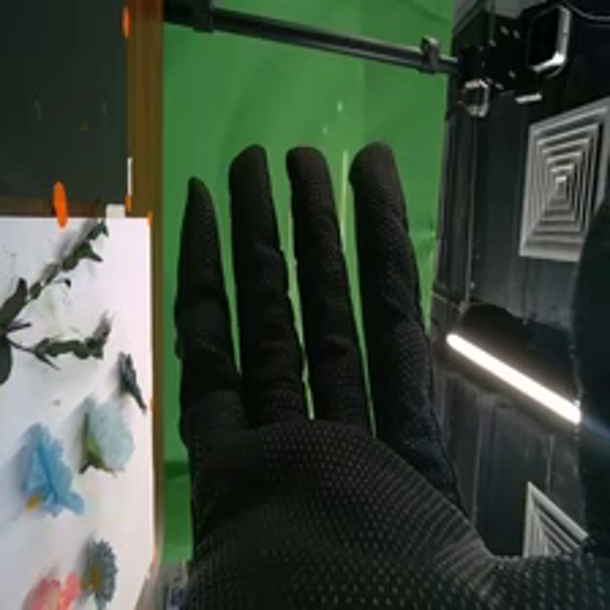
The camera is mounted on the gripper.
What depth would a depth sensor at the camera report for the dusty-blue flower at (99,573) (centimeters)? Its depth is about 29.4 centimetres.
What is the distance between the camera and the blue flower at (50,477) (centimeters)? 23.6 centimetres.
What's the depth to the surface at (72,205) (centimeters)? The camera is 25.5 centimetres from the surface at (72,205).
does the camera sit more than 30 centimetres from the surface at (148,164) Yes
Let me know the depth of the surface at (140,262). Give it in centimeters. The camera is 39.9 centimetres from the surface at (140,262).
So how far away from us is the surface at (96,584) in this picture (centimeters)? It's about 29.1 centimetres away.
